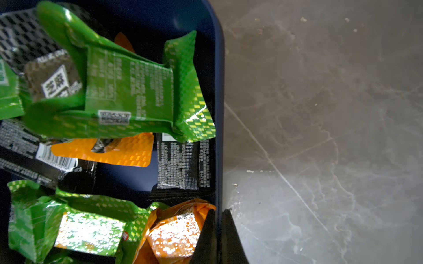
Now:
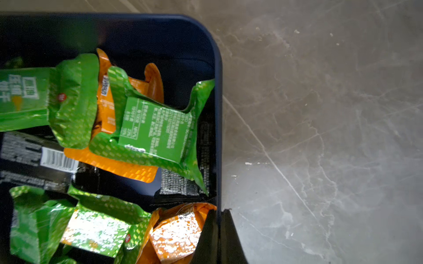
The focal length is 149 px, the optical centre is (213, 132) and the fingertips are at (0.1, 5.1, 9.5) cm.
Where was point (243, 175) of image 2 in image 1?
[245, 184]
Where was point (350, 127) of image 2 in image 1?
[372, 129]
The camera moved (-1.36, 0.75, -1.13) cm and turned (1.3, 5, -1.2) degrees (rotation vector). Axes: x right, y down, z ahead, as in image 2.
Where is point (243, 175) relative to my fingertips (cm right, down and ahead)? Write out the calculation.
Same point in image 1: (245, 184)
Lens distortion: small
Corrected for the turn = (245, 184) rotated by (-1.3, -5, 1.2) degrees = (231, 188)
Shift in y = 188 - 175 = 13 px
Pixels from centre = 188 - 132 = 56 px
Depth = (focal length * move down - pixels from centre * move ahead) / shift = (149 * 0.75 - 56 * (-1.13)) / 13 = (111.75 - (-63.28)) / 13 = 175.03 / 13 = 13.5 cm
Right of the camera ~ 2.8 cm
Down from the camera ~ 3.7 cm
Offset = (right, down, depth) - fingertips = (2.8, 3.7, 13.5) - (0.1, 5.1, 9.5) = (2.7, -1.4, 4.0) cm
Would closing now pinch that exact spot? no
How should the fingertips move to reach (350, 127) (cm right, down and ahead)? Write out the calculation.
Same point in image 1: (372, 129)
Lens distortion: small
Corrected for the turn = (372, 129) rotated by (-1.3, -5, 1.2) degrees = (346, 135)
Shift in y = 135 - 127 = 8 px, too small to triangulate
Estimated depth ~ 13.6 cm
Right of the camera = (x - centre x) * depth / focal length = (350 - 213) * 13.6 / 149 = 12.5 cm
Down from the camera = (y - centre y) * depth / focal length = (127 - 132) * 13.6 / 149 = -0.5 cm
Offset = (right, down, depth) - fingertips = (12.5, -0.5, 13.6) - (0.1, 5.1, 9.5) = (12.4, -5.6, 4.1) cm
Would closing now pinch that exact spot? no
